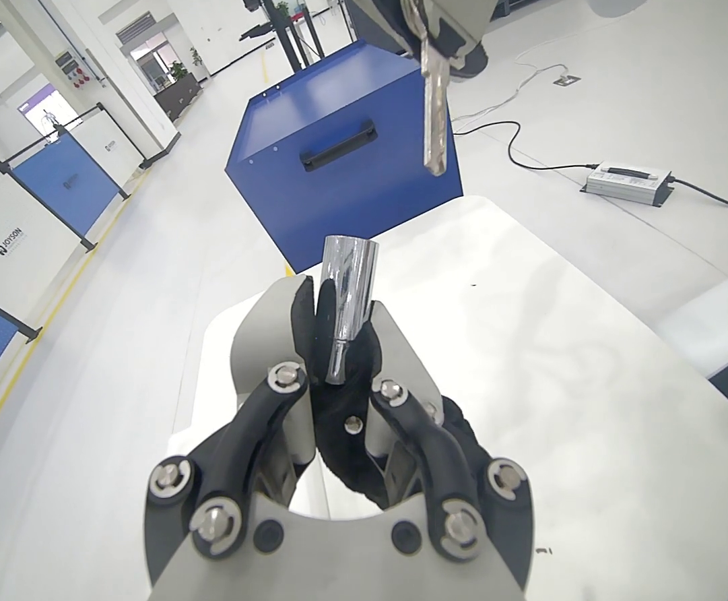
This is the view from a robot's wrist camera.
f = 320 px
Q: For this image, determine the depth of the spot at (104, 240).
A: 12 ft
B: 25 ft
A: A
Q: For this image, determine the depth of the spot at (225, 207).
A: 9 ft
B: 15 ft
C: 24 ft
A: A
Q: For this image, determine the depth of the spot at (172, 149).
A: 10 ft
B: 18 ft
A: B
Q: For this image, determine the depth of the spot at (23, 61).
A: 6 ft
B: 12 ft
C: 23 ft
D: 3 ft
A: B
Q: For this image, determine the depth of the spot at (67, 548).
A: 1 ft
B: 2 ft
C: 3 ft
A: C
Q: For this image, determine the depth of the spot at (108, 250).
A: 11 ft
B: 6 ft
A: A
